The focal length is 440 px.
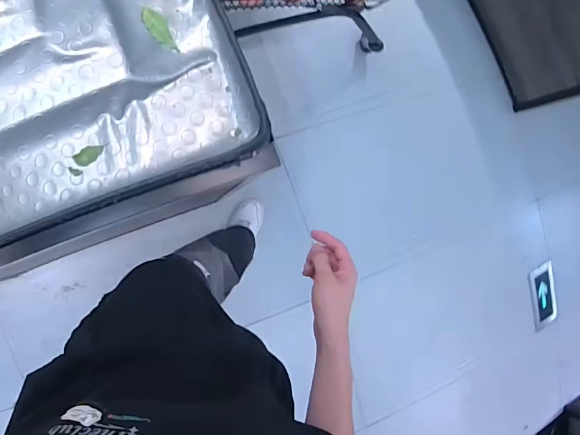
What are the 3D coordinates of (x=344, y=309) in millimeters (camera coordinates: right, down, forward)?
(74, 119, 576)

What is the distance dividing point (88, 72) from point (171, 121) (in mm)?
147

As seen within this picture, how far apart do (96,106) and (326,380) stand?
504 mm

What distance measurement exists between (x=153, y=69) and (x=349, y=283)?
41.8 cm

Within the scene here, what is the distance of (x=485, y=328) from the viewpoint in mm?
1905

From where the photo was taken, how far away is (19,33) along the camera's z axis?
19.80 inches

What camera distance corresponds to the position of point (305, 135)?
1800 millimetres

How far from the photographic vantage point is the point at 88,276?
1.515 meters

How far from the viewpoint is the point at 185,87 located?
25.73 inches

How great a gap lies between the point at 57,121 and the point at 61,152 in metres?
0.049

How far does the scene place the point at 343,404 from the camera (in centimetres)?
52.0

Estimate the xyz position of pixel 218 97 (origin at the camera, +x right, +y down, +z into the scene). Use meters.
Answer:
(-0.104, -0.187, 0.664)

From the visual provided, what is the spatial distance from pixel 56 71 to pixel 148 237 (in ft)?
3.505

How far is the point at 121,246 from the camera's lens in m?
1.557

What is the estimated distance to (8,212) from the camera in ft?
1.881

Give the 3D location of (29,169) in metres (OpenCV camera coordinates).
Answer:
(-0.388, -0.085, 0.586)

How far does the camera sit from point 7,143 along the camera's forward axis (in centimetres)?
56.6
